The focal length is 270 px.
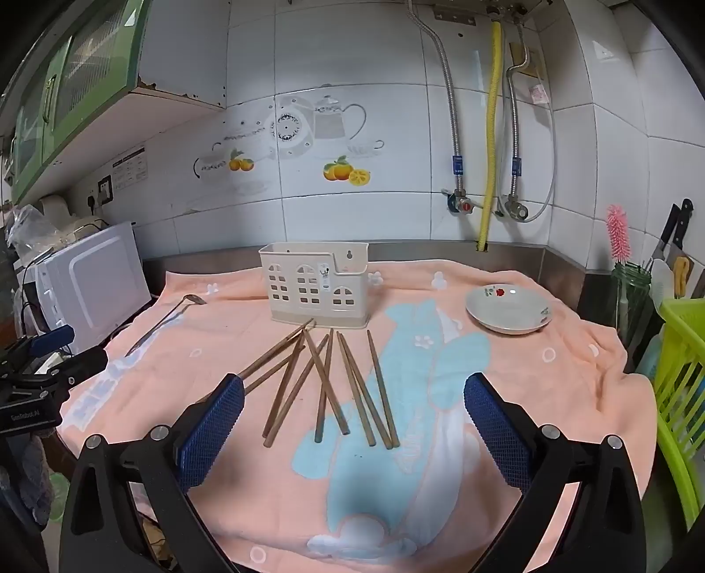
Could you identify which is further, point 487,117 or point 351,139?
point 351,139

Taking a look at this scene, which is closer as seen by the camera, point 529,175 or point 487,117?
point 487,117

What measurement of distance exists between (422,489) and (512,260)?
0.548 metres

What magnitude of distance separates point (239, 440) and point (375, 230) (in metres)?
0.490

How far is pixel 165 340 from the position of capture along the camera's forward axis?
0.453 meters

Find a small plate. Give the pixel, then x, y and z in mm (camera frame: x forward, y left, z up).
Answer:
(509, 309), at (495, -328, -19)

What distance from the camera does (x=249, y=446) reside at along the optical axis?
0.885ft

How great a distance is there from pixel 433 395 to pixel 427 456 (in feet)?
0.314

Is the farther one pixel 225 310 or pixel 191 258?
pixel 191 258

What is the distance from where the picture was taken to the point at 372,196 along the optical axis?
0.557 meters

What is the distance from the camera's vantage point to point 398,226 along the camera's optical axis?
58.4 centimetres

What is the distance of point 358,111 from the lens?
0.472 meters

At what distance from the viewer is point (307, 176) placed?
0.546 m

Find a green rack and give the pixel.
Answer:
(683,375)

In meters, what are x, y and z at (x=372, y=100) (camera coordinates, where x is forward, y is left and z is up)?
(0.457, -0.043, 0.420)

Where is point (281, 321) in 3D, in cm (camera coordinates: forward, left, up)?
(52.5, 14.0, -4.2)

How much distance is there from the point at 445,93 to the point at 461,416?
608 millimetres

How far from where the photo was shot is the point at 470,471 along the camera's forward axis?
8.79 inches

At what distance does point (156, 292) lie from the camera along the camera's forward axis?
67.7cm
